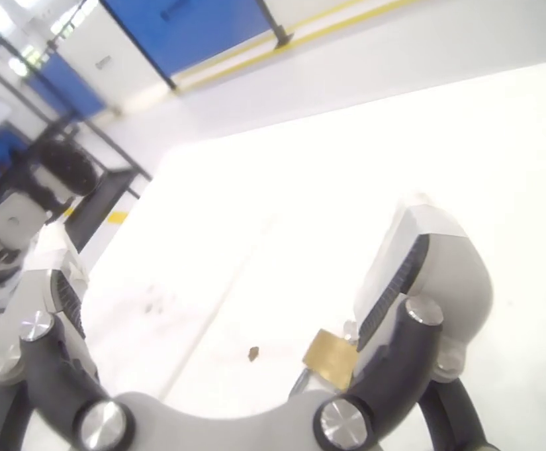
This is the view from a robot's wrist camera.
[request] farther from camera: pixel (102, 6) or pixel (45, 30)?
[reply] Pixel (45, 30)
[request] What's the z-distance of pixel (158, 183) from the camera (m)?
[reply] Around 0.64 m
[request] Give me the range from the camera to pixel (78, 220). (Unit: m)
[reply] Around 1.28 m
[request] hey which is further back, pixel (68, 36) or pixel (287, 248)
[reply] Pixel (68, 36)
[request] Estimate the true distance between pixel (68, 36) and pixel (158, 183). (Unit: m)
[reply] Around 3.98 m
